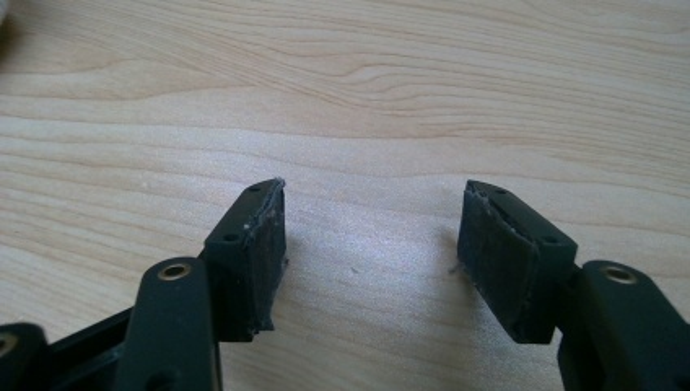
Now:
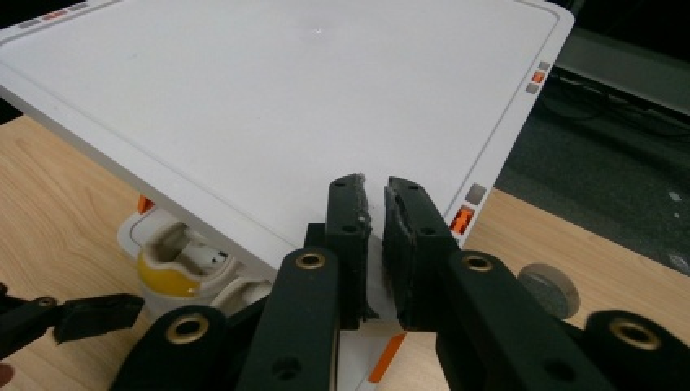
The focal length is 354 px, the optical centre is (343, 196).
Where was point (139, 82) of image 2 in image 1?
out of view
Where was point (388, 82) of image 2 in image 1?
out of view
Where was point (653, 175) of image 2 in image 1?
out of view
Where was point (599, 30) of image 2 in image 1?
out of view
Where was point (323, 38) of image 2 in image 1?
out of view
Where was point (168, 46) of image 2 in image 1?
out of view
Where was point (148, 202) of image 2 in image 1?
out of view
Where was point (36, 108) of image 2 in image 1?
out of view
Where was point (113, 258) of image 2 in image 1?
out of view
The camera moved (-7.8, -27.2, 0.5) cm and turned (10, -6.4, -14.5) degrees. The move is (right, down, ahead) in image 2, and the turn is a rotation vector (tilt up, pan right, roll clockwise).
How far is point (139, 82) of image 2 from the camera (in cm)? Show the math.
Match in image 1: out of view, so can't triangulate
Depth ≈ 15.6 cm
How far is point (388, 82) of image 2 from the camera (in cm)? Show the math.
Match in image 1: out of view, so can't triangulate
Depth ≈ 16.9 cm
